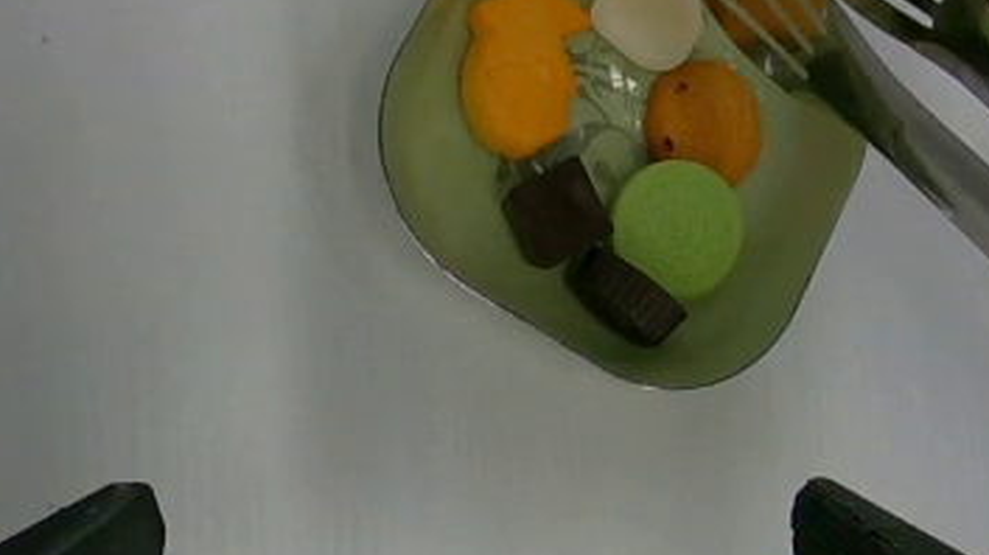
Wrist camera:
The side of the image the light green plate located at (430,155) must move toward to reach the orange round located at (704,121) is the right.
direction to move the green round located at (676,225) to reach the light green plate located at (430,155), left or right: left
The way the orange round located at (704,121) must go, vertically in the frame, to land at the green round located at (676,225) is down.
